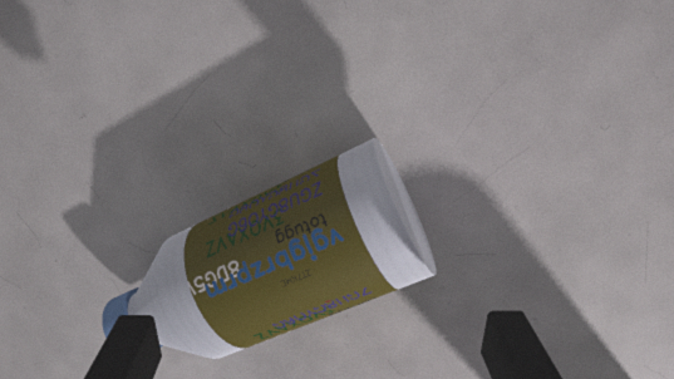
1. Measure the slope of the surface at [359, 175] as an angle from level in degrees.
51°
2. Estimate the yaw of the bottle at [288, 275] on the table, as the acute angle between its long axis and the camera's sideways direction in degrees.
27°
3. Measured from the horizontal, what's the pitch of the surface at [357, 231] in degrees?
13°
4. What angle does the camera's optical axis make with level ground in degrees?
73°
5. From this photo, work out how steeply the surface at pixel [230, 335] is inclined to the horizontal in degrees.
26°
